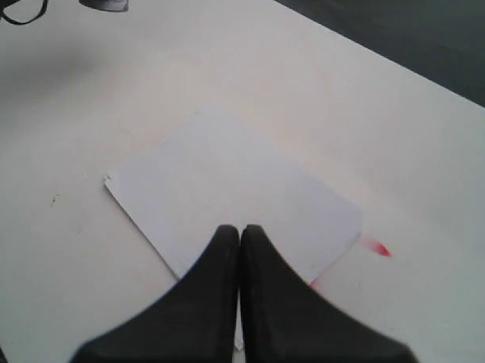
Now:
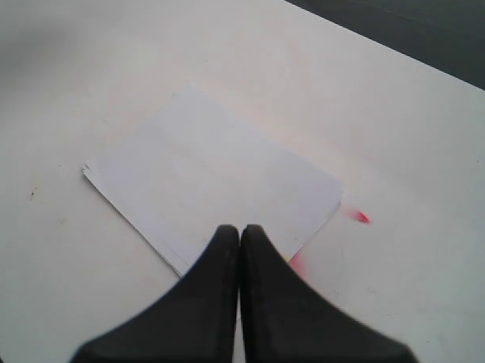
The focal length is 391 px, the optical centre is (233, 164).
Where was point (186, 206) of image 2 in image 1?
[202, 223]
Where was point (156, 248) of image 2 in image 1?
[168, 264]
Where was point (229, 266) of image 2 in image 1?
on the gripper
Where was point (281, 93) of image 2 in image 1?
[307, 115]
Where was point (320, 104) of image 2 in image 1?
[346, 129]
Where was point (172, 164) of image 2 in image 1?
[192, 179]
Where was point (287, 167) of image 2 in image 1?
[307, 191]
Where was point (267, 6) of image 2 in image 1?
[298, 28]
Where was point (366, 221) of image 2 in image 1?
[387, 254]
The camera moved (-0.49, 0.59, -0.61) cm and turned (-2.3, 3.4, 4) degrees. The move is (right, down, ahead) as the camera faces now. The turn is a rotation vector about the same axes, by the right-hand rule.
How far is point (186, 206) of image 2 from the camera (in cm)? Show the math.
In image 1: (202, 223)
Lens distortion: small
Corrected for the turn = (202, 223) rotated by (2.3, -3.4, -4) degrees = (182, 210)
Parallax in x = 182 - 186 = -4 px, too small to triangulate
Depth ≈ 53.6 cm
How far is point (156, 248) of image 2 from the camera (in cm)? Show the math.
In image 1: (168, 264)
Lens distortion: small
Corrected for the turn = (168, 264) rotated by (2.3, -3.4, -4) degrees = (151, 254)
Parallax in y = 254 - 248 = 6 px, too small to triangulate
Depth ≈ 50.5 cm
